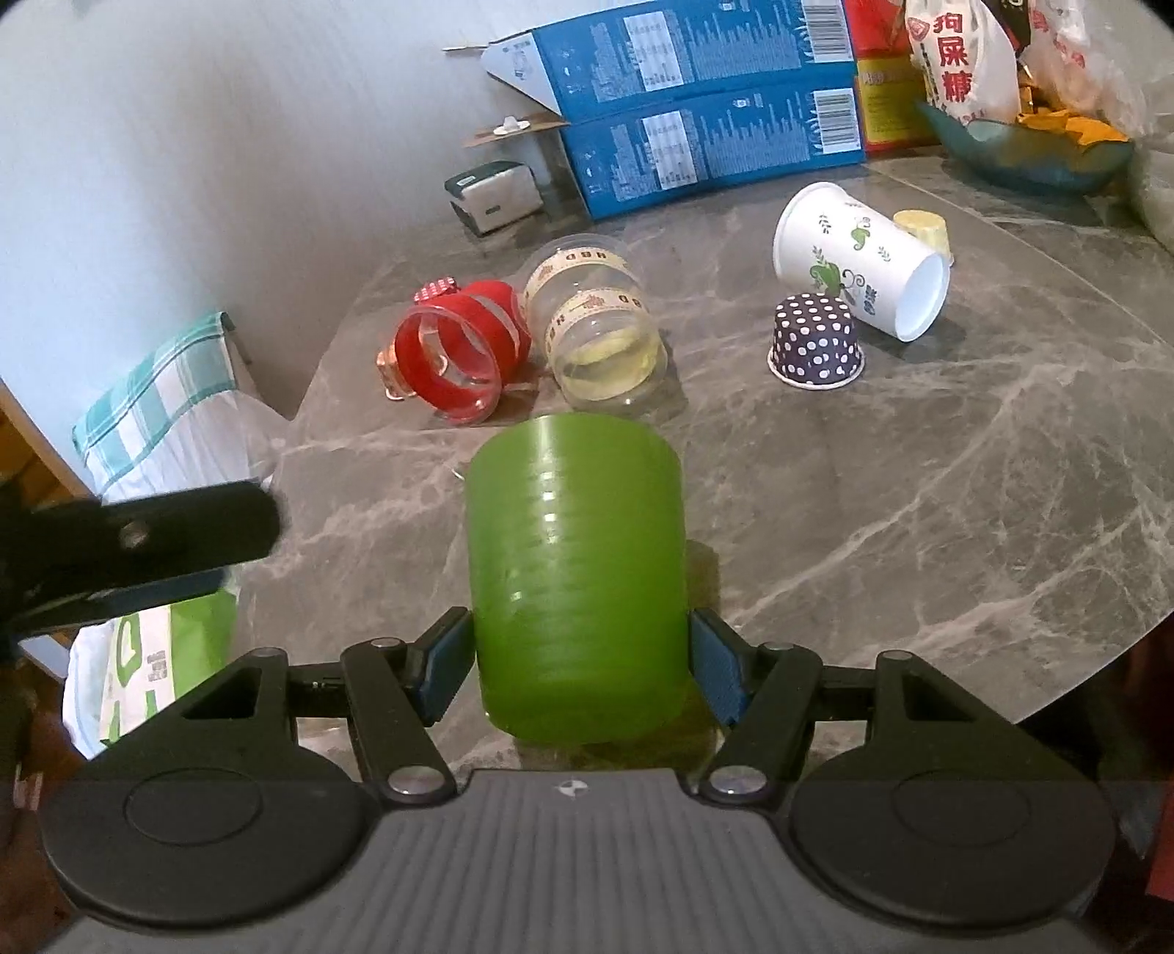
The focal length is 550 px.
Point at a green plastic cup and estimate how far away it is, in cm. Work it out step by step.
Position in the image: (577, 511)
Opposite edges: (567, 413), (590, 742)
Size in the image = sqrt((590 - 567)**2 + (742 - 413)**2) = 330 px
Physical size ~ 8.0 cm
Distance = focal length * physical size / size in the image = 550 * 8.0 / 330 = 13.3 cm
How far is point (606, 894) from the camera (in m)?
0.04
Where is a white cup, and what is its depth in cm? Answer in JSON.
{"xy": [833, 246], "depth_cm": 22.8}
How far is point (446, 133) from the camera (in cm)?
59.8
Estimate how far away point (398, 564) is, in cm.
24.2
